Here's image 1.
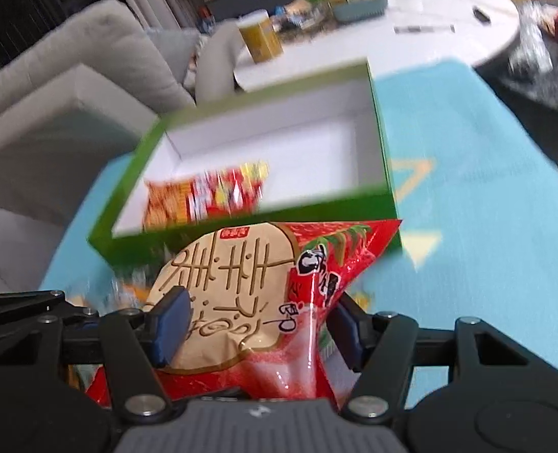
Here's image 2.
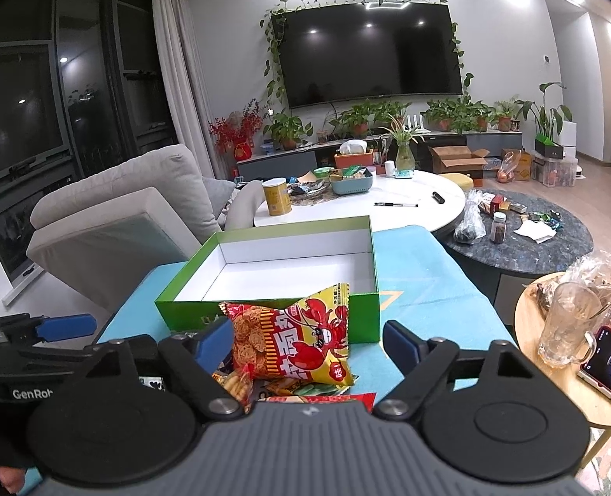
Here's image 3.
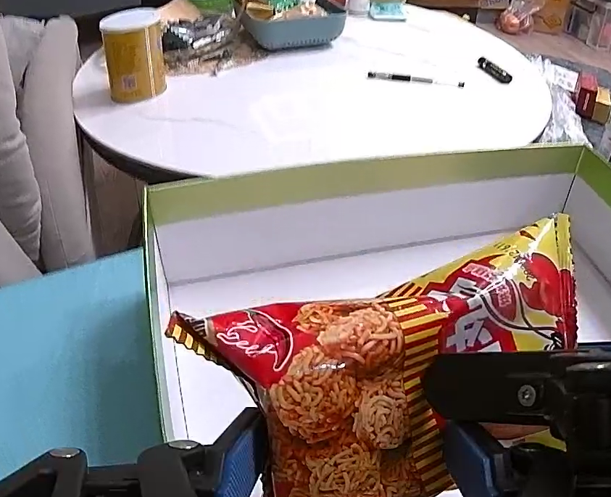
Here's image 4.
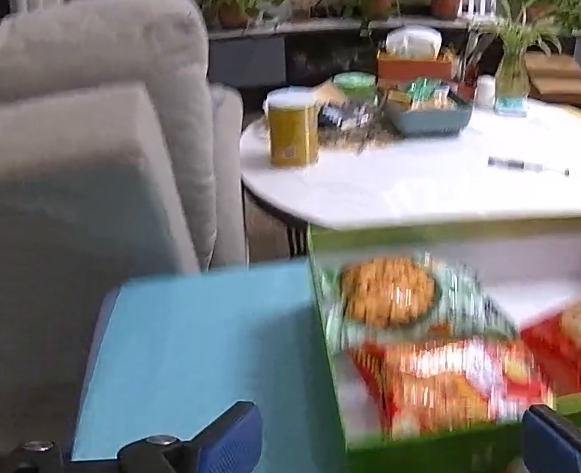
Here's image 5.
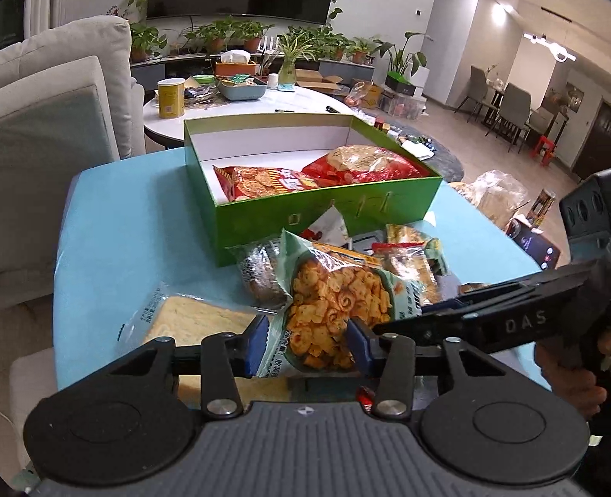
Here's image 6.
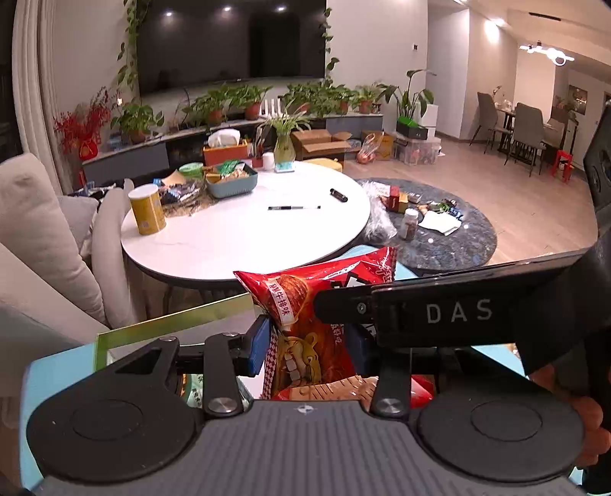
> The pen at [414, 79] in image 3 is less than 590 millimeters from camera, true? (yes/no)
no
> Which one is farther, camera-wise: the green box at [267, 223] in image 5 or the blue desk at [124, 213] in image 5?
The blue desk, it's more distant.
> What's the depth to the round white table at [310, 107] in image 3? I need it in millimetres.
It's about 688 millimeters away.
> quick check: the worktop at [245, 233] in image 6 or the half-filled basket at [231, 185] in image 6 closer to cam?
The worktop.
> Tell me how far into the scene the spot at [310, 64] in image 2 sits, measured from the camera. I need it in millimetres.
2091 millimeters from the camera.
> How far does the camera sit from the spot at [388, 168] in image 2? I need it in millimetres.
Looks like 1159 millimeters.
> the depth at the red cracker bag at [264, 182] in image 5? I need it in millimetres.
Approximately 290 millimeters.
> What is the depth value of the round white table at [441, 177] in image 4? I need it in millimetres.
The round white table at [441, 177] in image 4 sits about 873 millimeters away.
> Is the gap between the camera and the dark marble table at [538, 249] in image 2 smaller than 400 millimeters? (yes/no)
no
